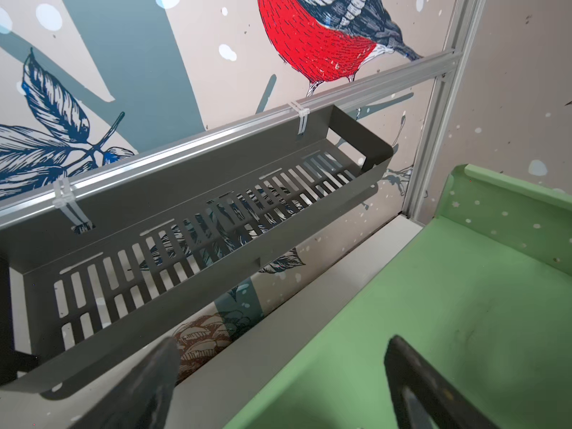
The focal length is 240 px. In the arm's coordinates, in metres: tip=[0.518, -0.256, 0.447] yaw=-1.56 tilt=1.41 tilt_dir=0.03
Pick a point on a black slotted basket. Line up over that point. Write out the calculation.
Black slotted basket: at (177, 238)
Where the gripper would land: below the picture
Offset right in the picture ≈ -0.123 m
Offset up in the picture ≈ 0.157 m
Picture right, in the arm's axes = (cos(yaw), sin(yaw)) = (cos(-1.56), sin(-1.56)) = (0.011, -1.000)
Picture up, in the arm's axes = (-sin(yaw), cos(yaw)) = (1.000, 0.011)
Move = offset right × picture right + offset up × picture up = -0.123 × (0.011, -1.000) + 0.157 × (1.000, 0.011) = (0.156, 0.125) m
Goal = tip + move = (0.518, -0.256) + (0.156, 0.125) = (0.674, -0.131) m
Length of the move = √(0.156² + 0.125²) = 0.200 m
Already lined up (within 0.02 m)? 0.200 ≥ 0.02, so no
